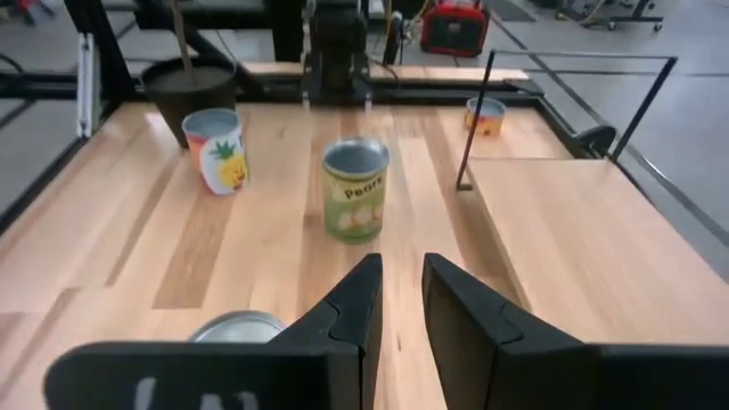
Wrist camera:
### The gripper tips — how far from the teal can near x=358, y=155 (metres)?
About 0.279 m.

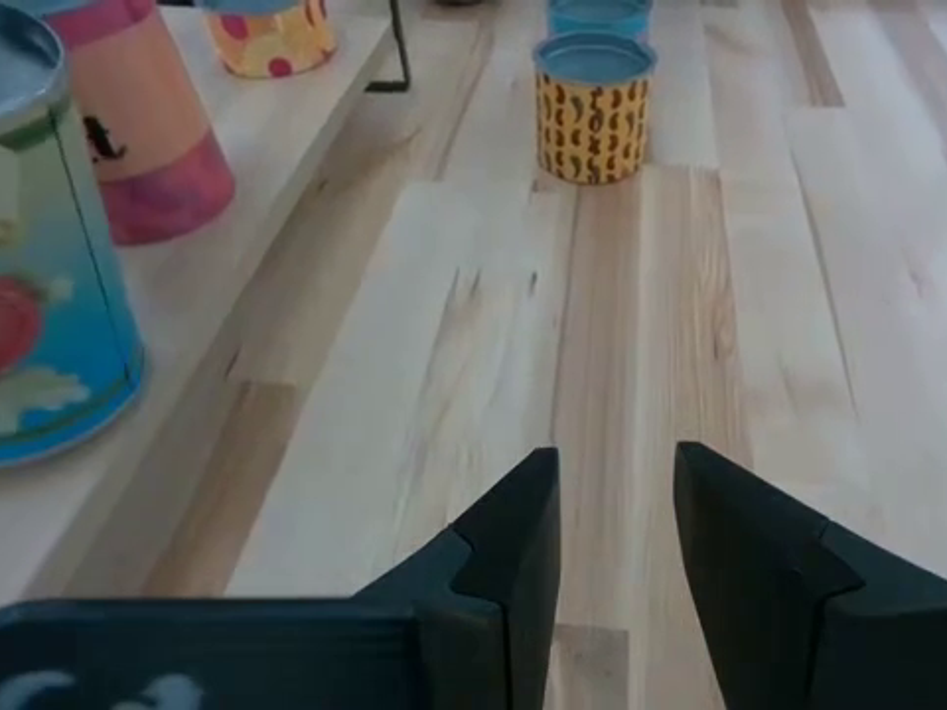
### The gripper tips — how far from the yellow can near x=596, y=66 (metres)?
About 0.271 m.

